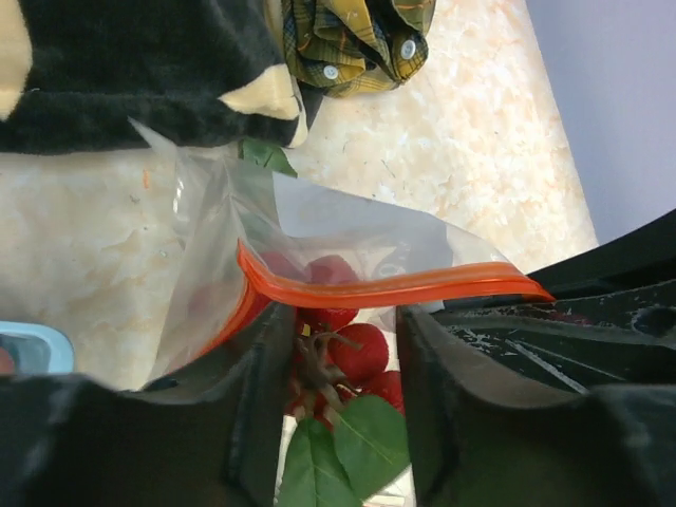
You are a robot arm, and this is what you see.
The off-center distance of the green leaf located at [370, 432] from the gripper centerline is 1 cm right.
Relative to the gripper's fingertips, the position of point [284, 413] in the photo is lower.
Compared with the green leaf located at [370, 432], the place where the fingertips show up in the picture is higher.
